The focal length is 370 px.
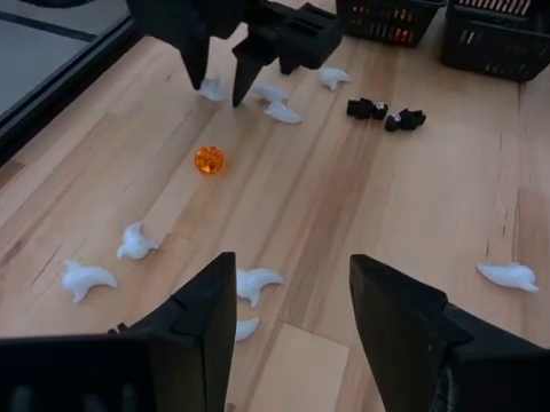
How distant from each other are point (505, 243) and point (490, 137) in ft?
0.352

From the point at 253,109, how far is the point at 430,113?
0.159 metres

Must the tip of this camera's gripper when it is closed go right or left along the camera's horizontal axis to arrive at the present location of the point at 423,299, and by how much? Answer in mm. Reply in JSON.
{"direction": "right", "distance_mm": 21}

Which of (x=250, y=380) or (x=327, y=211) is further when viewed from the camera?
(x=327, y=211)

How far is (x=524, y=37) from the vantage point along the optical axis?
1.053 ft

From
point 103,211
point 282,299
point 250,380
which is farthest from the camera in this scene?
point 103,211

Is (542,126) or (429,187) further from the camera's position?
(542,126)

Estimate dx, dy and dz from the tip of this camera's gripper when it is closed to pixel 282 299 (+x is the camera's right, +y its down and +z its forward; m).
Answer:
(-0.006, 0.038, 0.121)

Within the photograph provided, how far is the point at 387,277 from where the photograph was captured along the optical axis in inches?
3.54

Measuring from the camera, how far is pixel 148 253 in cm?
24.8

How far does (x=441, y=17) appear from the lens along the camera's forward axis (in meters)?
0.435

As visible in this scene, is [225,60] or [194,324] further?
[225,60]

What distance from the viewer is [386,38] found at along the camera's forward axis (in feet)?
1.288

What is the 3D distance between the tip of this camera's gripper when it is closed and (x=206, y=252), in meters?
0.151

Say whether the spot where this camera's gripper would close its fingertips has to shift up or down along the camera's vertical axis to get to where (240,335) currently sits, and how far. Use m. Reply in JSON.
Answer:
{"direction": "down", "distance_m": 0.056}

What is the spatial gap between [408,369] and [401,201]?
21.5 centimetres

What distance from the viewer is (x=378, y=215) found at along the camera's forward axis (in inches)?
10.57

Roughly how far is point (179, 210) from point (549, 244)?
0.860 feet

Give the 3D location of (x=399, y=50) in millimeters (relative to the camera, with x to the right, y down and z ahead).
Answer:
(131, -164, 392)

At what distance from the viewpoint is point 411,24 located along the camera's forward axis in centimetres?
37.1

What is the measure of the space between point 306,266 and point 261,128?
0.134 meters

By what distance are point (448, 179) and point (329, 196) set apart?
0.097m

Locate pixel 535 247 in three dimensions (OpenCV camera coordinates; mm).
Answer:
(180, 29, 254)

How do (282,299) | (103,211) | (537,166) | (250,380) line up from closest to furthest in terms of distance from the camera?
1. (250,380)
2. (282,299)
3. (103,211)
4. (537,166)

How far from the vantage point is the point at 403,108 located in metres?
0.338

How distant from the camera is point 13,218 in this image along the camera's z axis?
264 mm

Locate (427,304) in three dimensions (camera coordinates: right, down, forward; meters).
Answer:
(0.031, 0.020, 0.075)
